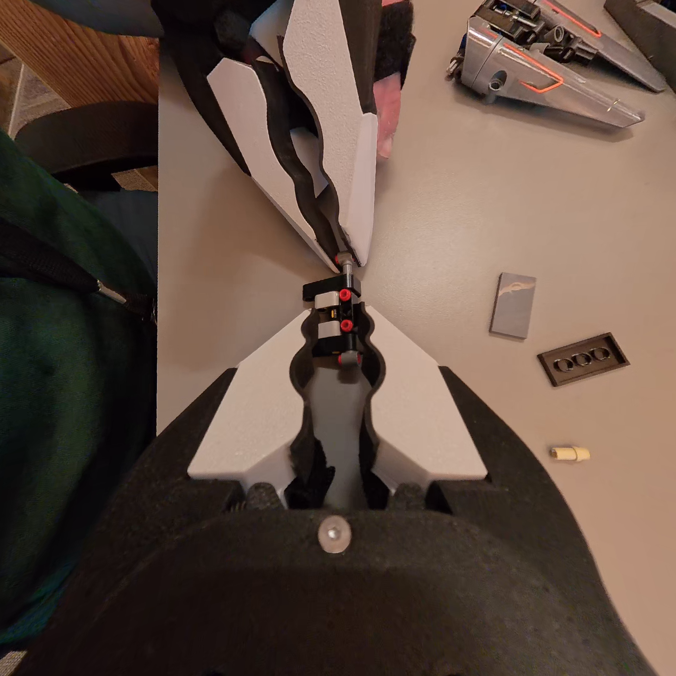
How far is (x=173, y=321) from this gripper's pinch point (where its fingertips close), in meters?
0.103

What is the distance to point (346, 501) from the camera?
133mm

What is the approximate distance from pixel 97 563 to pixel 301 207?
138mm

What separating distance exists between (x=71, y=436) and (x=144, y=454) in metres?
0.127

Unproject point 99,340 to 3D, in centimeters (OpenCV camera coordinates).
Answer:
(-13.9, 0.1, 16.6)

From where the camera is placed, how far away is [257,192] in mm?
186

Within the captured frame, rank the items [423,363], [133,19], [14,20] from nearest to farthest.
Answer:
1. [423,363]
2. [133,19]
3. [14,20]

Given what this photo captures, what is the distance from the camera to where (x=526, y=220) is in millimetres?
151

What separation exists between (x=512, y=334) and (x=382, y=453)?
103 millimetres

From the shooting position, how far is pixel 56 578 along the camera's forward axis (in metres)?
0.162

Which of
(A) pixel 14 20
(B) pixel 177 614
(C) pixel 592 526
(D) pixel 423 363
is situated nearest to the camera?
(B) pixel 177 614

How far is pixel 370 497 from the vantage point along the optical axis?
0.432ft

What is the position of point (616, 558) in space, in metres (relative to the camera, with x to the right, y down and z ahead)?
(0.110, 0.087, 0.112)

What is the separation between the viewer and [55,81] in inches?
17.54

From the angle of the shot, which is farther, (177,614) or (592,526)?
(592,526)

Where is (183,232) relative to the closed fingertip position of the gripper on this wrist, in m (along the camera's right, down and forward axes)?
(-0.104, -0.055, 0.036)

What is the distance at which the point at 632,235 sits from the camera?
14.0cm

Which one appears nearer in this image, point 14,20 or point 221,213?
point 221,213

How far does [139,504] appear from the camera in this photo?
0.187 feet

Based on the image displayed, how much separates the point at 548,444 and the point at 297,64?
187 millimetres

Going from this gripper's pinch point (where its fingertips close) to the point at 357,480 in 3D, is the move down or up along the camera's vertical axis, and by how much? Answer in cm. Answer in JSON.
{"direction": "down", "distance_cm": 8.2}

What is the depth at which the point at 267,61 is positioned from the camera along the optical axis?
0.433 ft

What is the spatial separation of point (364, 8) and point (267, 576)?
15.6cm

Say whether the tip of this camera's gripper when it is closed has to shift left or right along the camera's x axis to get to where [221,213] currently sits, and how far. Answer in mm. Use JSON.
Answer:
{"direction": "left", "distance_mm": 78}

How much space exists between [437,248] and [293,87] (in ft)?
0.323

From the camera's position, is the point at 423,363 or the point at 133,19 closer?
the point at 423,363

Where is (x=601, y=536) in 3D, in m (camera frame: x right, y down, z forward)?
(0.106, 0.080, 0.114)
